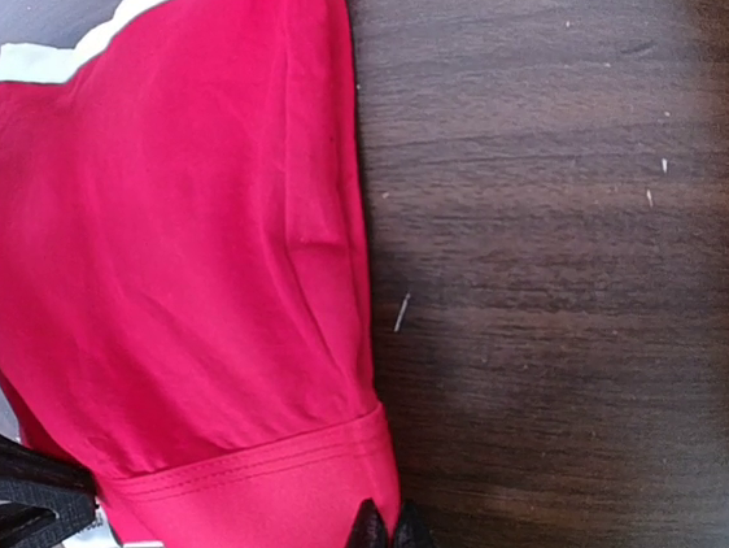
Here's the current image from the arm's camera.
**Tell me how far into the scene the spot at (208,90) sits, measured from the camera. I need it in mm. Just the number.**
125

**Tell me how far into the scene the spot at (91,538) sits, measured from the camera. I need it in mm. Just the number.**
132

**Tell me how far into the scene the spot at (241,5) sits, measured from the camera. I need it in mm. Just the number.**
123

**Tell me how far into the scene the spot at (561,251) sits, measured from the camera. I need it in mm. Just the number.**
89

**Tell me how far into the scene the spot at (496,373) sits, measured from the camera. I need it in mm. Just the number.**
92

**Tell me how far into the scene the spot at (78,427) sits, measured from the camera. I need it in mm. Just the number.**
120

